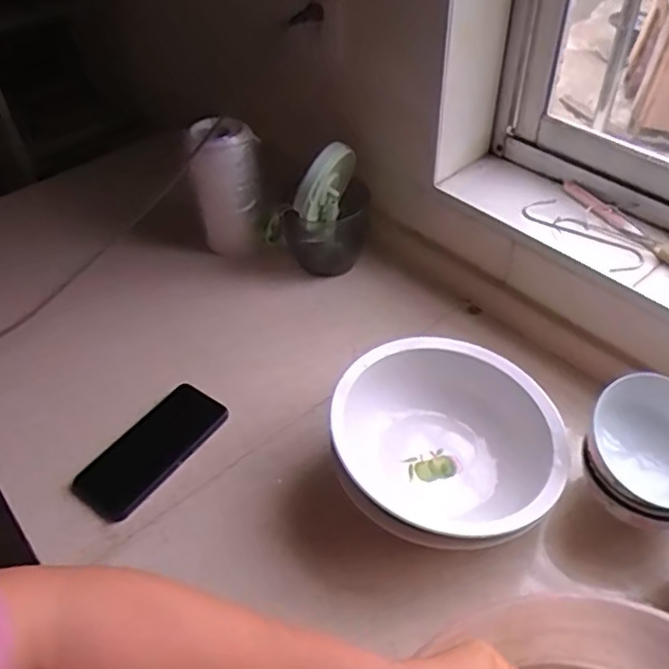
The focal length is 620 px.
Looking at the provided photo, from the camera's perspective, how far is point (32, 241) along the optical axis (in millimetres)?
918

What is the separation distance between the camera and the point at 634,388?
0.58 metres

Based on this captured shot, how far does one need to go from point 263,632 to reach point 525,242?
57.1cm

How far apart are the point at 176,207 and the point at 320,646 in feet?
2.37

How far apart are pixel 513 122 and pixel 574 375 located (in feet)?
1.14

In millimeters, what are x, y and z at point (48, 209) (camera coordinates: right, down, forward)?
(-444, -194, 965)

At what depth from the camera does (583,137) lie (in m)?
0.80

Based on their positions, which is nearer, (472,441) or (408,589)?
(408,589)

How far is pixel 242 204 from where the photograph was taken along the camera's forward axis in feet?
2.99

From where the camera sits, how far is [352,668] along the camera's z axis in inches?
14.13

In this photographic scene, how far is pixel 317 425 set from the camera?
72.4 centimetres

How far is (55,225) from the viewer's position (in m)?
0.94

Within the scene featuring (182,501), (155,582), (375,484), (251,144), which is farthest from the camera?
(251,144)

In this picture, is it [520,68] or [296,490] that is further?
[520,68]

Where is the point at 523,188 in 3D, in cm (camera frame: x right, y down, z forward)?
(24.7, -19.1, 81.4)

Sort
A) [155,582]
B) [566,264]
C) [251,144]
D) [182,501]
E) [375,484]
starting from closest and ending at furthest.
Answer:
[155,582] → [375,484] → [182,501] → [566,264] → [251,144]

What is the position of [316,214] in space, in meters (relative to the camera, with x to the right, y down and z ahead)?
(-0.025, -0.163, 0.843)

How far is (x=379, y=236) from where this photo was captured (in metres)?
0.90

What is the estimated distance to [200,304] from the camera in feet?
3.01

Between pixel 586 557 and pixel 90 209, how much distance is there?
2.690 ft

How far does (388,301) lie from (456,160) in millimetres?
213

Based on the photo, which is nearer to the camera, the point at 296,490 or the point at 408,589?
the point at 408,589

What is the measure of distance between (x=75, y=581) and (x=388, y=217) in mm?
653
